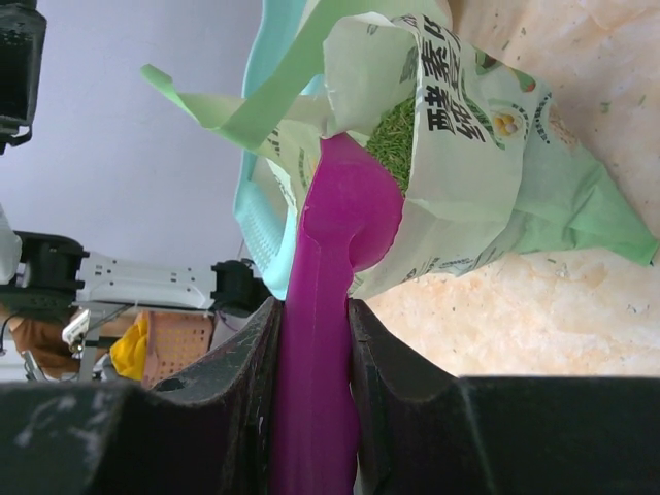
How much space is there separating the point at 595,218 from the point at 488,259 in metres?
0.079

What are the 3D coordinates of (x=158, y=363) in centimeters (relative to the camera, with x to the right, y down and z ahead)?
(-44.9, 29.5, 105.2)

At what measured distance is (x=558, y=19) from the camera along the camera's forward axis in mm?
363

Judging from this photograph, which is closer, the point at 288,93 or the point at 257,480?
the point at 257,480

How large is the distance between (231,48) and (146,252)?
0.489 m

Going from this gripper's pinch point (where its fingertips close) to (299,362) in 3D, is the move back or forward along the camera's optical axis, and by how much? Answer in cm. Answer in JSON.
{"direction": "back", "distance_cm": 3.7}

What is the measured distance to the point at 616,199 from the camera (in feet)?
0.933

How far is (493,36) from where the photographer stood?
1.394 ft

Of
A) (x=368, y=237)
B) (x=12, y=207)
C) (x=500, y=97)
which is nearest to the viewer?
(x=368, y=237)

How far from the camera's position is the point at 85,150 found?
2.565 ft

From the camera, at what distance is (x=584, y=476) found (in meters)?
0.030

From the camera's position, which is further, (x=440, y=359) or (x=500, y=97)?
(x=440, y=359)

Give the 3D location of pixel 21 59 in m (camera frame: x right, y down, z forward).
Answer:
(-0.180, -0.112, 0.233)

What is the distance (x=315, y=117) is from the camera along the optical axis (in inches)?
8.90

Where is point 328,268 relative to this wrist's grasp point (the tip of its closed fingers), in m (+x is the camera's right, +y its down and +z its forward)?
(0.003, -0.014, -0.004)

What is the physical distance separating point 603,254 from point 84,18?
0.832m

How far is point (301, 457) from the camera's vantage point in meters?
0.096

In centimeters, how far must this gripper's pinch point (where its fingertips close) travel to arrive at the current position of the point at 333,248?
2.3

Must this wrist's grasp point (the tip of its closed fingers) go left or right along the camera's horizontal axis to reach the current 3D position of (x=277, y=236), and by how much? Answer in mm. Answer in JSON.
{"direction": "left", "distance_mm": 74}

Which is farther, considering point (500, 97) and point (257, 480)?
point (500, 97)

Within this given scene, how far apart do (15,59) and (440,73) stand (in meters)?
0.241

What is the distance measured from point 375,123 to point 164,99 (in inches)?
27.74

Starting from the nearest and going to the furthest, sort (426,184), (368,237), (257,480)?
1. (257,480)
2. (368,237)
3. (426,184)

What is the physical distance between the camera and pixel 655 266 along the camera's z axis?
27.6 centimetres

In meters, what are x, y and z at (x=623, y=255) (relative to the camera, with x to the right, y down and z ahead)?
(0.213, 0.003, 0.290)

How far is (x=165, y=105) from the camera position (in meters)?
0.799

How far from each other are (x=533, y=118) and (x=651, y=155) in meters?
0.091
